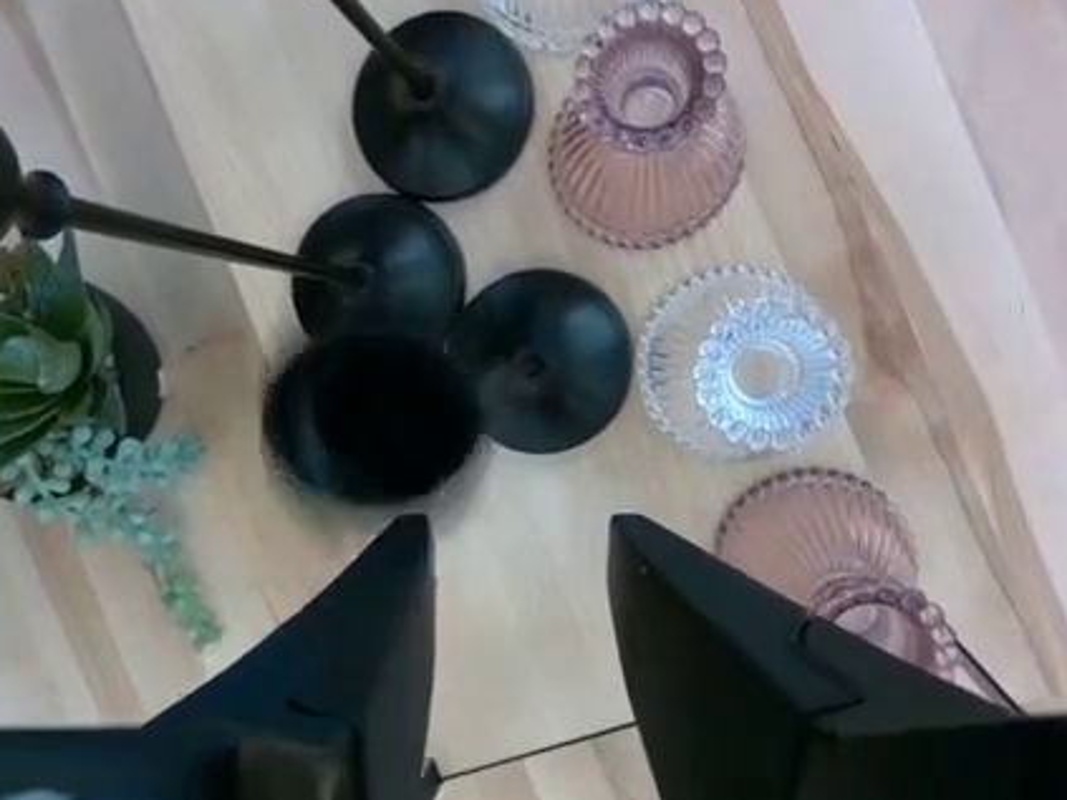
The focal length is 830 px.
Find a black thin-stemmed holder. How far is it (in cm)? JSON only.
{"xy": [445, 99], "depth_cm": 29.5}
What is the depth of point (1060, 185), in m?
0.308
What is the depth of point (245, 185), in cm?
33.4
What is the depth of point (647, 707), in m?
0.091
